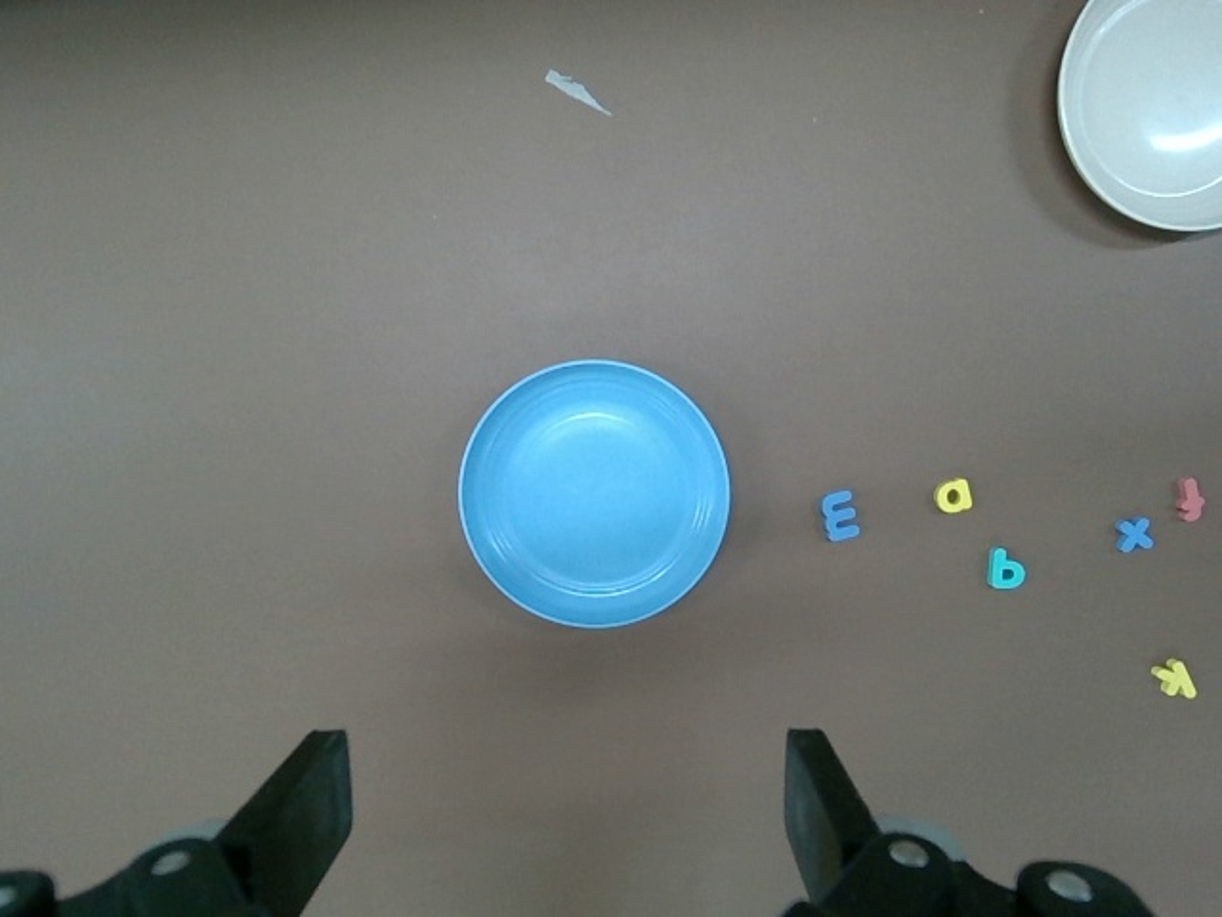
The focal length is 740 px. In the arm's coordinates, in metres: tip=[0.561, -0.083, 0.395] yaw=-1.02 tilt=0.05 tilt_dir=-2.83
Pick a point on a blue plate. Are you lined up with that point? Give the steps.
Blue plate: at (596, 476)
Where the gripper would land: (610, 476)
Offset right in the picture ~ -0.010 m
Offset up in the picture ~ 0.000 m
Picture right, in the arm's axes = (cos(yaw), sin(yaw)) = (cos(-1.02), sin(-1.02)) = (0.523, -0.852)
Picture up, in the arm's axes = (-sin(yaw), cos(yaw)) = (0.852, 0.523)
Move = offset right * picture right + offset up * picture up = -0.010 * (0.523, -0.852) + 0.000 * (0.852, 0.523) = (-0.005, 0.009) m
New position = tip + move = (0.561, -0.083) + (-0.005, 0.009) = (0.556, -0.074) m
Length of the move = sqrt((-0.005)**2 + 0.009**2) = 0.010 m
Lined up (within 0.02 m)? 0.010 < 0.02, so yes
